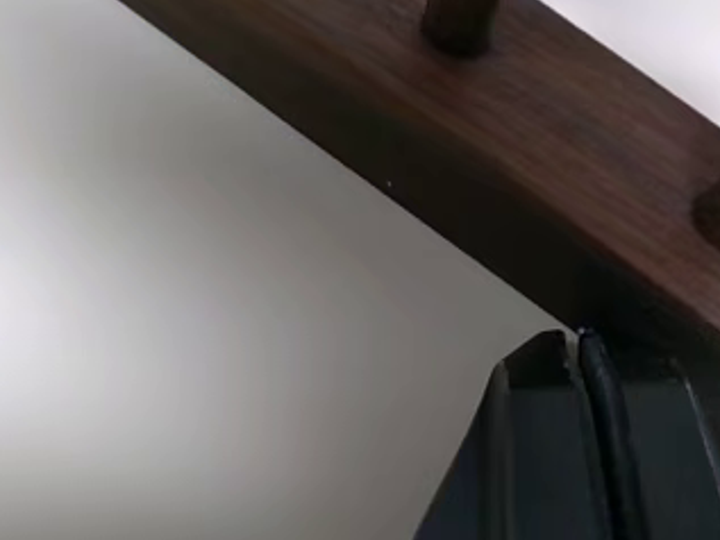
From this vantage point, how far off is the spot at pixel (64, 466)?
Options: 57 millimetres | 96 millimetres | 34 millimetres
96 millimetres
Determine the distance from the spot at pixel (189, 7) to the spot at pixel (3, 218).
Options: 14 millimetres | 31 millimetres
31 millimetres
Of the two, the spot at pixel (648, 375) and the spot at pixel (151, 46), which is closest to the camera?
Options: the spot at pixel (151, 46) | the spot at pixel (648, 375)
the spot at pixel (648, 375)
